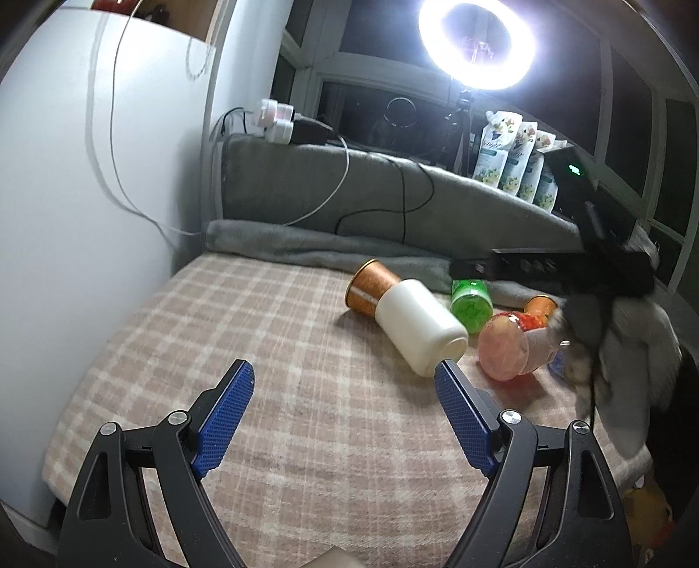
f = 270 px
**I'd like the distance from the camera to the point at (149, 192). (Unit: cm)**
Approx. 30.9 centimeters

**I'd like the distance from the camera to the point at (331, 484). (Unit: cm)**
Approx. 16.3 centimeters

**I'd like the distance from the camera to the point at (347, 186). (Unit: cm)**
Approx. 43.3 centimeters

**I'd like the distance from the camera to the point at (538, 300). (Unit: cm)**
Approx. 36.6 centimeters

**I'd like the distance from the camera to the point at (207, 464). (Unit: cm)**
Approx. 6.2 centimeters

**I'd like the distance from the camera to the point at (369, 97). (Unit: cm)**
Approx. 98.3 centimeters

